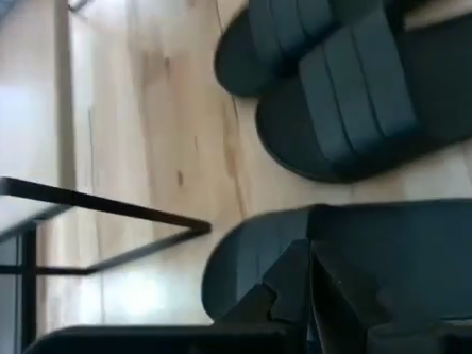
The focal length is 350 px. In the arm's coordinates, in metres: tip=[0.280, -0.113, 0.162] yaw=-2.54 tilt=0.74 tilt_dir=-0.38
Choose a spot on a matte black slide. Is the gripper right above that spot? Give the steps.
Matte black slide: pixel (277, 28)
Where the gripper would land: (390, 269)
Offset right in the image ≈ -0.076 m
Offset up in the image ≈ 0.210 m
Image right, in the arm's axes = (cos(yaw), sin(yaw)) = (cos(-2.54), sin(-2.54)) = (-0.824, -0.566)
Image up, in the arm's axes = (-sin(yaw), cos(yaw)) = (0.566, -0.824)
Move = offset right × image right + offset up × image up = -0.076 × (-0.824, -0.566) + 0.210 × (0.566, -0.824) = (0.181, -0.130) m
Goal = tip + move = (0.280, -0.113) + (0.181, -0.130) = (0.461, -0.243) m
Length of the move = √(0.181² + (-0.130)²) = 0.223 m
Lined up (within 0.02 m)? 0.223 ≥ 0.02, so no
